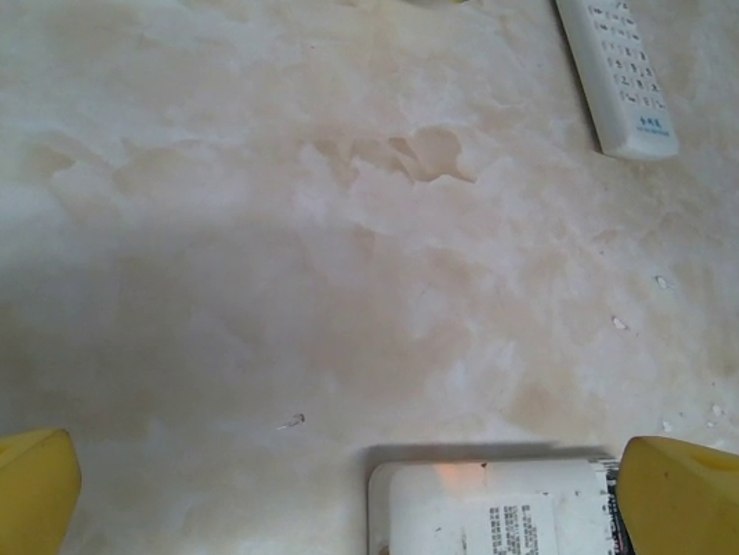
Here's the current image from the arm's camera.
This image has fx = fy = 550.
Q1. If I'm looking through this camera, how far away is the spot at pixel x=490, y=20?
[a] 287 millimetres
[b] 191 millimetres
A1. a

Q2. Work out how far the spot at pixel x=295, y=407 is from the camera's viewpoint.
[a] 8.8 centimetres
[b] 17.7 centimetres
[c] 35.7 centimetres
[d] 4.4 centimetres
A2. b

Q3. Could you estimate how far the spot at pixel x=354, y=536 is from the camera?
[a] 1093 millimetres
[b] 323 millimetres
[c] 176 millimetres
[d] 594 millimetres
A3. c

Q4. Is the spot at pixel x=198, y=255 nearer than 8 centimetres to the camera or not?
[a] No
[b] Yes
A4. a

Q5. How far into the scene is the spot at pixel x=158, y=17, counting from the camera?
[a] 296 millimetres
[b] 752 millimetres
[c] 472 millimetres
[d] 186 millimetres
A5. d

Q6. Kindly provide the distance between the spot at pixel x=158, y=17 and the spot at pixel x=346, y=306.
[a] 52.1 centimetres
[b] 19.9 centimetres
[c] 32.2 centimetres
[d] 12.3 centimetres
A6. d

